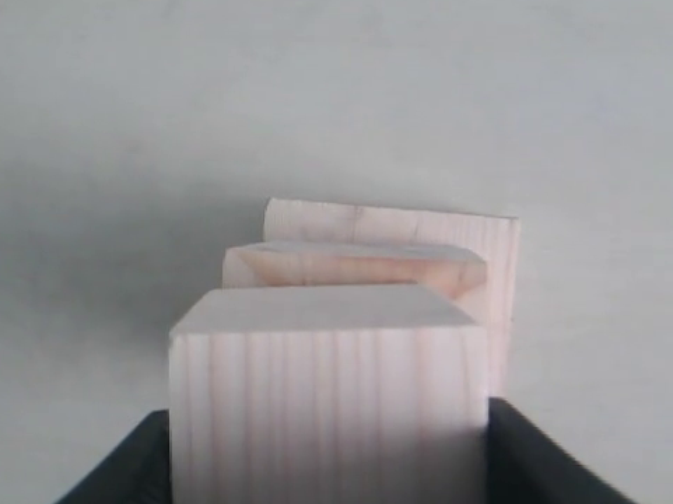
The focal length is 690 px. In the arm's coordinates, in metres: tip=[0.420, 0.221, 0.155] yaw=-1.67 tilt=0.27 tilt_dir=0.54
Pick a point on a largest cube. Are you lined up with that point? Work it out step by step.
Largest cube: pixel (328, 408)
Going straight down, the gripper lands at: (324, 458)
Offset right in the image ≈ 0.003 m
Offset up in the image ≈ 0.014 m
Image right, in the arm's axes = (cos(yaw), sin(yaw)) = (cos(-1.67), sin(-1.67)) = (-0.099, -0.995)
Image up, in the arm's axes = (-sin(yaw), cos(yaw)) = (0.995, -0.099)
Move = offset right × image right + offset up × image up = 0.003 × (-0.099, -0.995) + 0.014 × (0.995, -0.099) = (0.014, -0.004) m
Target = tip + move = (0.420, 0.221) + (0.014, -0.004) = (0.434, 0.217) m
Length of the move = √(0.014² + (-0.004)²) = 0.015 m
Lined up (within 0.02 m)? 0.015 < 0.02, so yes
